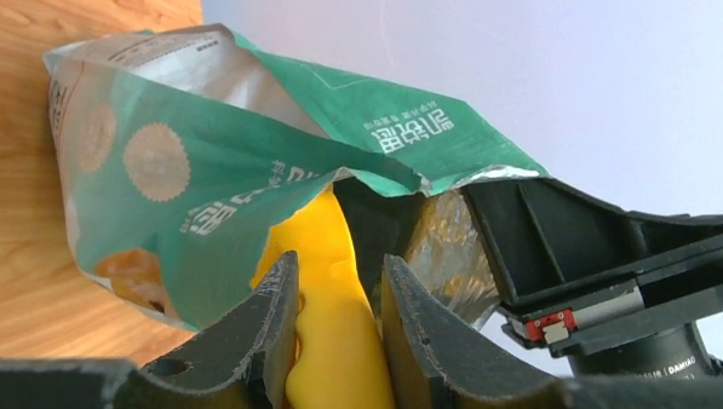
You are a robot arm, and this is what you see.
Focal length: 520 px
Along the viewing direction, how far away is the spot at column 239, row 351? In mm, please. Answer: 81 mm
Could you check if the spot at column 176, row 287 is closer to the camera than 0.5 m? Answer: yep
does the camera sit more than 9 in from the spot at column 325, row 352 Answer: nope
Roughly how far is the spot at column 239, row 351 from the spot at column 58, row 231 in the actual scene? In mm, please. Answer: 395 mm
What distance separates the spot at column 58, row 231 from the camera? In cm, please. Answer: 40.8 cm
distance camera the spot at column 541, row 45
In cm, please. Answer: 65.8 cm
